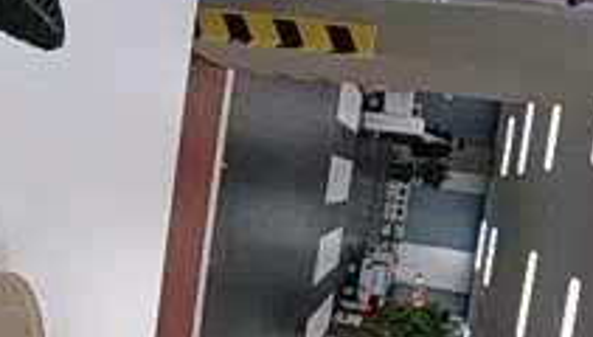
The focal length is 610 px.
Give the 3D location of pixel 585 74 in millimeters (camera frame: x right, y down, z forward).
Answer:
(950, -308, 1994)

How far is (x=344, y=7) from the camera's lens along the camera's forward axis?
82.71 inches

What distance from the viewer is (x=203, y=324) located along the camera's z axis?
337.7 centimetres

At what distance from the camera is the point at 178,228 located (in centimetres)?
283.7

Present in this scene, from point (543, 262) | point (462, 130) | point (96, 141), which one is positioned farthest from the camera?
point (462, 130)

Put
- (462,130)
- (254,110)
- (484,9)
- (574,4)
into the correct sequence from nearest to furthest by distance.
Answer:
(574,4) < (484,9) < (254,110) < (462,130)

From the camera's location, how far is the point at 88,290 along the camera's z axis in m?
0.461

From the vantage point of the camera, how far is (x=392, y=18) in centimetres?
207.0

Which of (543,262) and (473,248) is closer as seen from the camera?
(543,262)

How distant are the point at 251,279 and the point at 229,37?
232.4 cm

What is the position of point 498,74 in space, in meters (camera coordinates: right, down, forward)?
(0.729, -0.337, 2.199)

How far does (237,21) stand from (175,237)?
3.616ft

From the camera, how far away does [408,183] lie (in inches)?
532.02

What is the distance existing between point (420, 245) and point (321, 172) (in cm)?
782.2

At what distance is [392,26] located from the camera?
207.1 centimetres

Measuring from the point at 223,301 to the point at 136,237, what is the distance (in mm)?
3241

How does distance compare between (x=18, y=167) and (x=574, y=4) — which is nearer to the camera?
(x=18, y=167)

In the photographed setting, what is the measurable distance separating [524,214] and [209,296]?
23.636ft

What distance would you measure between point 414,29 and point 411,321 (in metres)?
7.646

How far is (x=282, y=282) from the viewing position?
200.67 inches

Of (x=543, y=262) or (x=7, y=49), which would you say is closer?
(x=7, y=49)

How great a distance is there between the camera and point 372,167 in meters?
10.638

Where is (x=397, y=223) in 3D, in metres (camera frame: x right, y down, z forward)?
(2.249, 1.230, 13.470)
